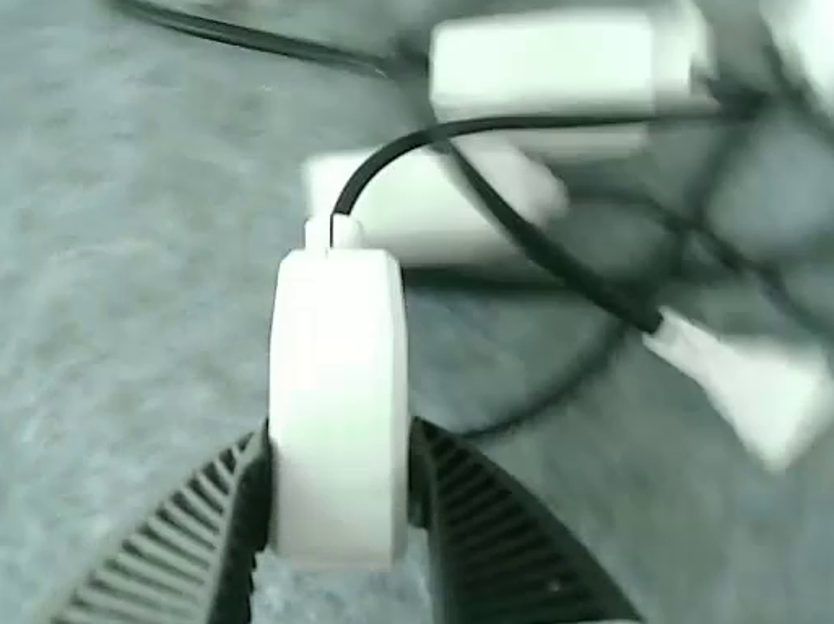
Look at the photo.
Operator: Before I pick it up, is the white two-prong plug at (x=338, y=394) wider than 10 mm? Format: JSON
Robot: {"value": true}
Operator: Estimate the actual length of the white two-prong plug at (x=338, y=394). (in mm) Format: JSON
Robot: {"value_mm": 62}
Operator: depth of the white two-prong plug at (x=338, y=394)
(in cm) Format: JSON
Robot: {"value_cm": 11.8}
